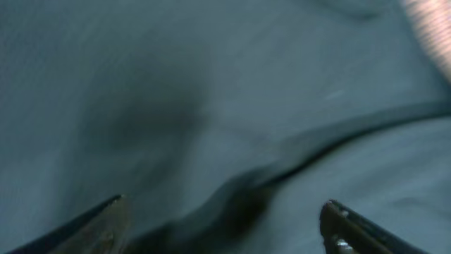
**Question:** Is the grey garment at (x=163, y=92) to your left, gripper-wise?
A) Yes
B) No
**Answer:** A) Yes

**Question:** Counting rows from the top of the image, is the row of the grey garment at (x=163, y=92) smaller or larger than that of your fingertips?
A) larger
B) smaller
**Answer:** B) smaller

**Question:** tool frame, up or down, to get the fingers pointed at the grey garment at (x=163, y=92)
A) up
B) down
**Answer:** A) up

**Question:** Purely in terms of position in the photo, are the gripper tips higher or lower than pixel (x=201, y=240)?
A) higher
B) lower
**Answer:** A) higher

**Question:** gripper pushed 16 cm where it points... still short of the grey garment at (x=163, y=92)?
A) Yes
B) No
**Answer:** B) No

